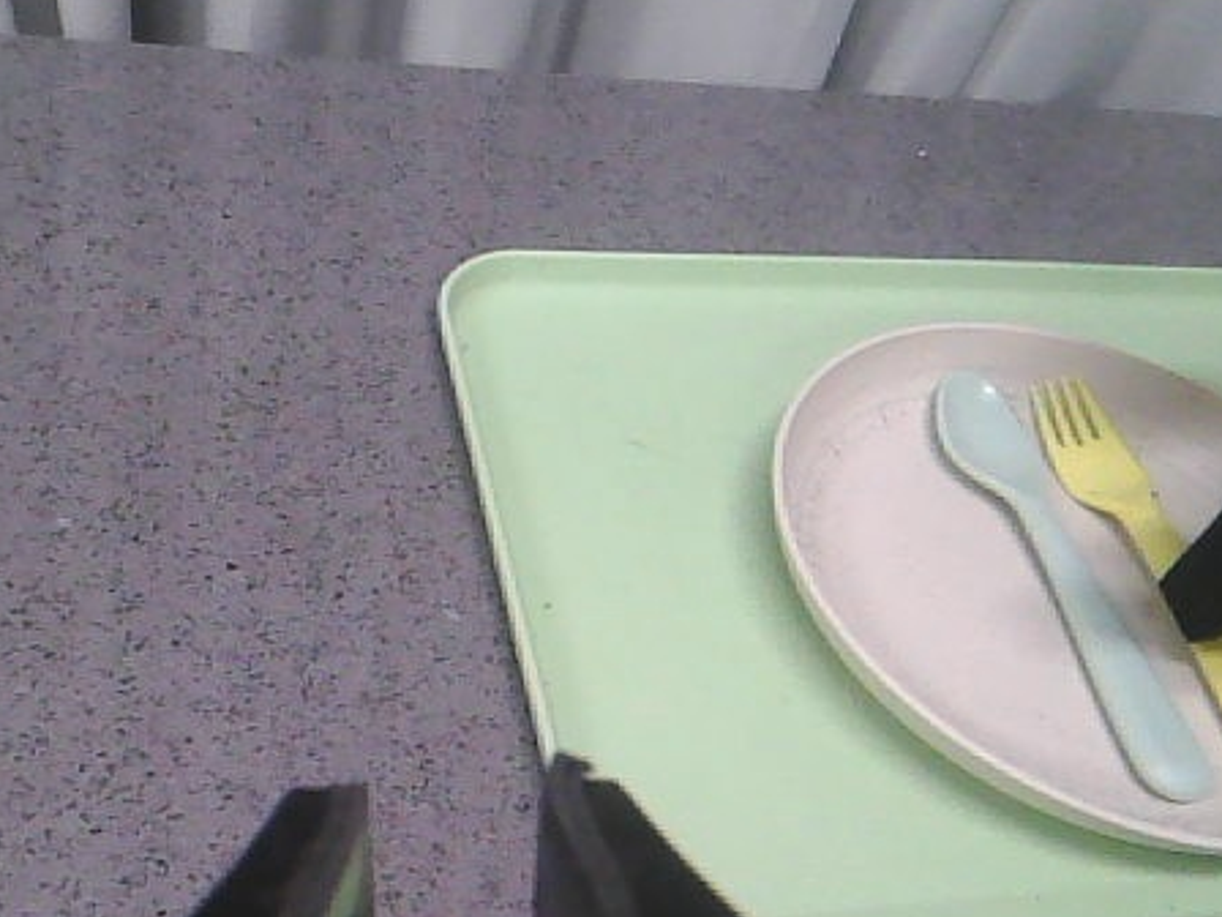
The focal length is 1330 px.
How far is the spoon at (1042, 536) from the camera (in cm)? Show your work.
Actual span: about 15.6 cm
Opposite edges: (949, 378), (1197, 799)
Span in pixels = sqrt((1197 - 949)^2 + (799 - 378)^2) = 489 px
Distance = focal length * actual span / span in pixels = 1330 * 15.6 / 489 = 42.4 cm
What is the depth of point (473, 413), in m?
0.412
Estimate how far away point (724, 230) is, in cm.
52.2
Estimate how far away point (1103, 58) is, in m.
0.630
